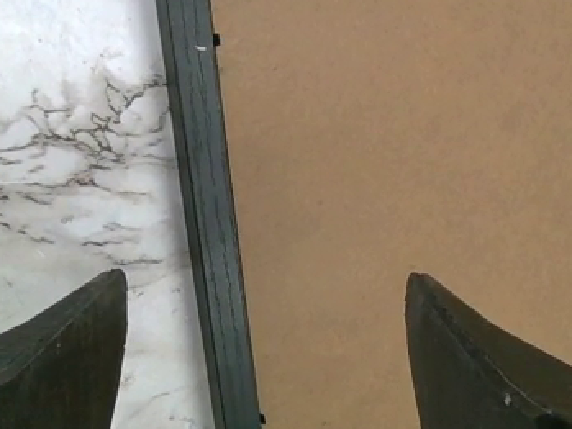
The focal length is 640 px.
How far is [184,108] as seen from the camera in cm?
22.6

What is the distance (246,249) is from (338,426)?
0.09 metres

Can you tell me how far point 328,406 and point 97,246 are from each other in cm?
11.9

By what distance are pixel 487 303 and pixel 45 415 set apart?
0.24 m

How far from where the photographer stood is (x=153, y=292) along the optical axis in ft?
0.81

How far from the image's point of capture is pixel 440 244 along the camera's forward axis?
0.940ft

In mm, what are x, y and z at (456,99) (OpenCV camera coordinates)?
(74, -50, 278)

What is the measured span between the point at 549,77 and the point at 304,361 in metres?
0.17

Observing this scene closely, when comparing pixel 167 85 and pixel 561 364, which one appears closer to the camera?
pixel 561 364

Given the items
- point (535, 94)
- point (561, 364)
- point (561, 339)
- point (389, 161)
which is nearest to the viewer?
point (561, 364)

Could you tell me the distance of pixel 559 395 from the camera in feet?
0.26

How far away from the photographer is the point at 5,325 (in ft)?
0.74

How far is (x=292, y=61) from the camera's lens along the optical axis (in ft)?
0.80

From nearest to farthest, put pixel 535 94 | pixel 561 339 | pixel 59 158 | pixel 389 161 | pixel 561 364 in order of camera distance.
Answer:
1. pixel 561 364
2. pixel 59 158
3. pixel 389 161
4. pixel 535 94
5. pixel 561 339

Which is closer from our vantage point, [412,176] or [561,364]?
[561,364]

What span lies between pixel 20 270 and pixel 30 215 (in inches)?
0.78

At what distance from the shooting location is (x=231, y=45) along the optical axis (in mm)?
233

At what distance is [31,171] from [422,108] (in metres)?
0.16

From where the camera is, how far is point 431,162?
0.28 metres

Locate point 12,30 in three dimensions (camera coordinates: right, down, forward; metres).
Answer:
(-0.091, -0.061, 0.212)

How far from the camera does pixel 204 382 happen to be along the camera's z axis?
26.0 centimetres

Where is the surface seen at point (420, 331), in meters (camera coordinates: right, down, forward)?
(0.028, 0.024, 0.132)

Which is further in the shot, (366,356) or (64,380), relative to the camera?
(366,356)
